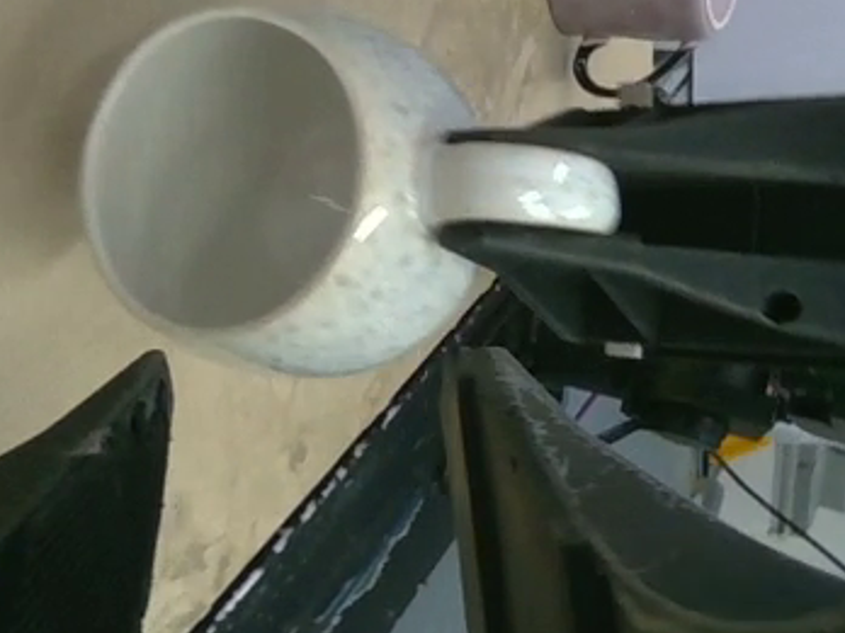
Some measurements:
1. how wide would u say the mug is
Round it.
4 inches
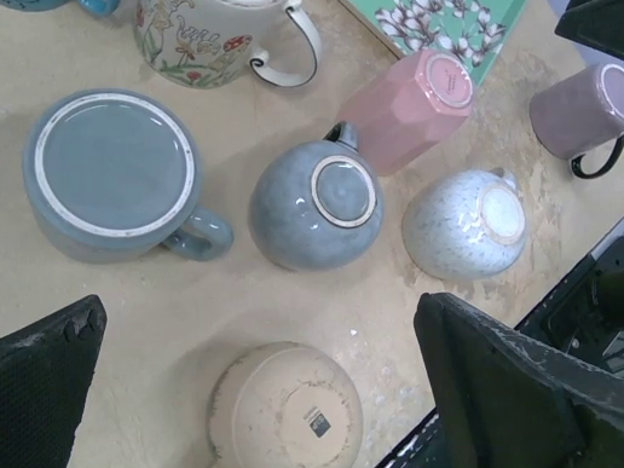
2. how wide would u say the upside-down grey mug is
Round it.
4 inches
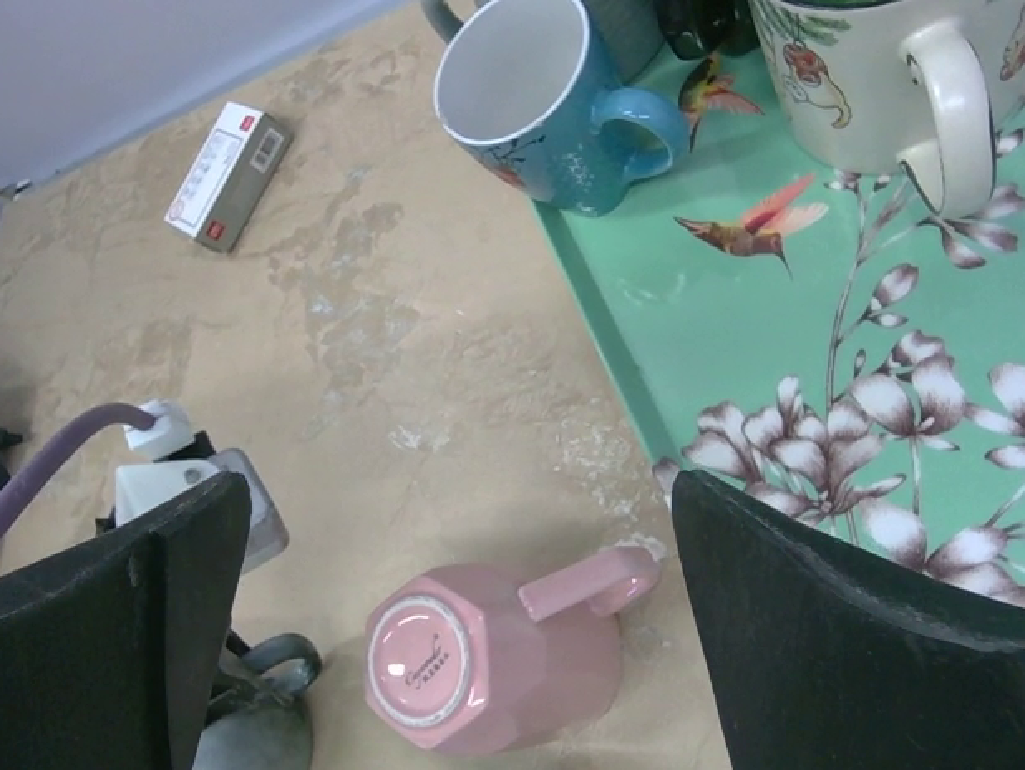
3. how wide would u say the pink mug is
Round it.
3 inches
